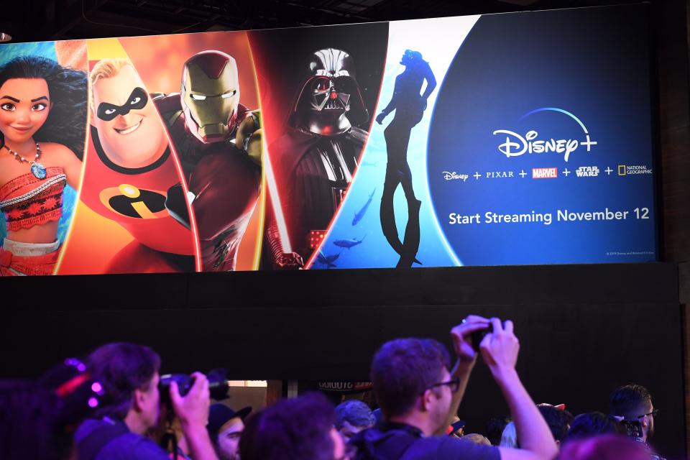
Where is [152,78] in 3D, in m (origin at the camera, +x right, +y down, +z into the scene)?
(-1.56, -1.22, 6.14)

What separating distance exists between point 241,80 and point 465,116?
1.79 meters

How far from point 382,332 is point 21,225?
3078 mm

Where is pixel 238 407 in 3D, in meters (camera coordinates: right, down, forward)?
(-0.87, 1.46, 6.23)

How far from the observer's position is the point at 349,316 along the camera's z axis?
5531 mm

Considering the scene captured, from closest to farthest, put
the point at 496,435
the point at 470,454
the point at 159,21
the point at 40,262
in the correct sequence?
the point at 470,454 < the point at 496,435 < the point at 40,262 < the point at 159,21

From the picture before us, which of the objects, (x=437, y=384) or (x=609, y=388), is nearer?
(x=437, y=384)

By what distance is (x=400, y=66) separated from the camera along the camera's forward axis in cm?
581

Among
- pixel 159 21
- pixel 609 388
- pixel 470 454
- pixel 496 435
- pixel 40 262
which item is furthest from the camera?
pixel 159 21

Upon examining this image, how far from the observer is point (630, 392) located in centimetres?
338

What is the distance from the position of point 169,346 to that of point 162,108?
1.91m

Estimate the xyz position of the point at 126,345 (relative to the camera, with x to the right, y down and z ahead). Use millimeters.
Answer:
(-556, 294, 1936)

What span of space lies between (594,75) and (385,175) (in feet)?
5.59

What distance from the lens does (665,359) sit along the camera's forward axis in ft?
16.8

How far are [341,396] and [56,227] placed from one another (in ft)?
8.89

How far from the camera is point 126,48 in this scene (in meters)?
6.19

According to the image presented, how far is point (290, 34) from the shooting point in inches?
239

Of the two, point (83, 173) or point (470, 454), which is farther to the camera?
point (83, 173)

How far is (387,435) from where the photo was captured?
1.71 meters

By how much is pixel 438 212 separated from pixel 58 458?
4.65 meters

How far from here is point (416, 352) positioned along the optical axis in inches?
69.5

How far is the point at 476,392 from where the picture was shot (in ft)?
17.6
